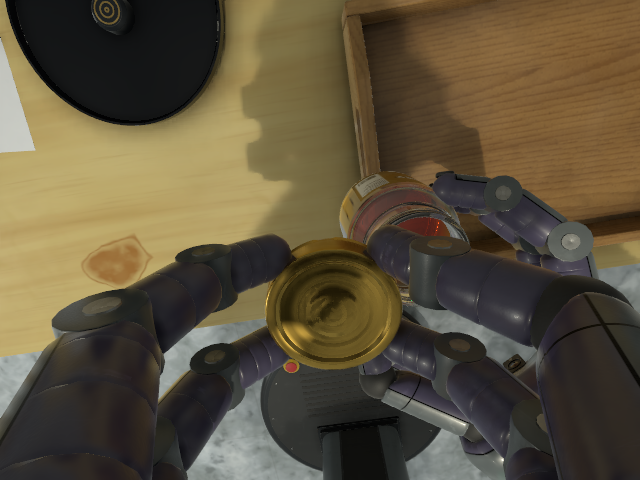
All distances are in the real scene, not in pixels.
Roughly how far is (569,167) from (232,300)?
36.6cm

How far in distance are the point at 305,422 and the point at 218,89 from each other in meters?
1.040

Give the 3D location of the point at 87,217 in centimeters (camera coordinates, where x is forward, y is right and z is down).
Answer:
(36.5, -24.8, -2.4)

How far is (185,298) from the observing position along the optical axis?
99mm

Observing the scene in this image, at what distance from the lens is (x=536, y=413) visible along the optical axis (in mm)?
100

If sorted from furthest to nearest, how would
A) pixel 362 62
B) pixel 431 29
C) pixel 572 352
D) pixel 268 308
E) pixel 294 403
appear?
pixel 294 403 > pixel 431 29 > pixel 362 62 > pixel 268 308 > pixel 572 352

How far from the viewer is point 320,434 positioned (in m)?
1.067

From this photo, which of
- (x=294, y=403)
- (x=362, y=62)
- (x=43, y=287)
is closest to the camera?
(x=362, y=62)

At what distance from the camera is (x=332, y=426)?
42.23 inches

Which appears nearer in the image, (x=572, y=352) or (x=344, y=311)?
(x=572, y=352)

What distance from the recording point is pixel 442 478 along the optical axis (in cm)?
150.8

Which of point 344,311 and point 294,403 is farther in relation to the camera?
point 294,403

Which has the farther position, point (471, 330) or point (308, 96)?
point (471, 330)

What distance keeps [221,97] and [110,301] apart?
11.36 inches

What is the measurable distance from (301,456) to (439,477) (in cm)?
77.8

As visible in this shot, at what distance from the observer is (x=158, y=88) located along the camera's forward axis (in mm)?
311

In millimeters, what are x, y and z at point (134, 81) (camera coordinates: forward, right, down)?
(309, -167, -143)

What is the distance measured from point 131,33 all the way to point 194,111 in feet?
0.253

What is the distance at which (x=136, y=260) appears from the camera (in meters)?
0.380

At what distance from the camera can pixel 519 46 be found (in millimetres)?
306

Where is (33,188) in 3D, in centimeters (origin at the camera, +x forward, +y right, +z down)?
(35.5, -29.7, -5.3)

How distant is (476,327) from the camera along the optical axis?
1.269 meters

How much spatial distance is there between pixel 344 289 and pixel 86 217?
34.6 cm
